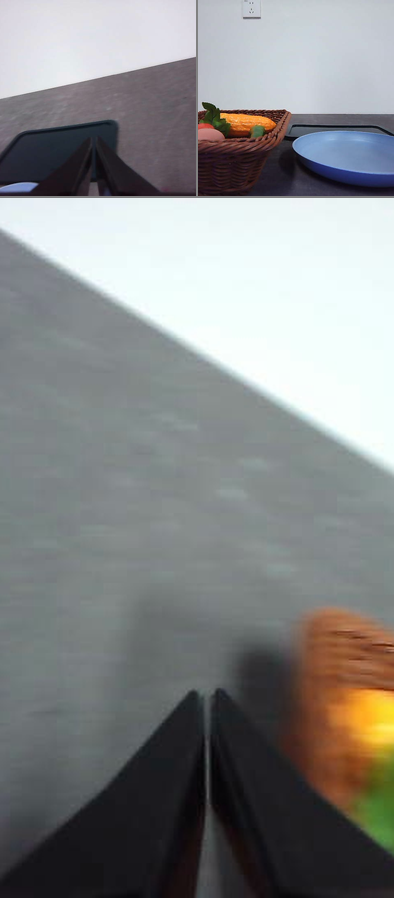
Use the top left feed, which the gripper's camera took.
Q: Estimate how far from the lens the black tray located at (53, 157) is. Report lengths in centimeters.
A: 36 cm
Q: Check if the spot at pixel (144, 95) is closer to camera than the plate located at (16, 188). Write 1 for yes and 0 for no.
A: 0
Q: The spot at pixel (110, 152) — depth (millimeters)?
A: 97 mm
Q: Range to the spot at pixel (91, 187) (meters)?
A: 0.29 m
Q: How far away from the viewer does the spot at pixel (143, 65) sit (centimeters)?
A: 71 cm
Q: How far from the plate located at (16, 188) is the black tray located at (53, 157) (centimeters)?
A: 10 cm
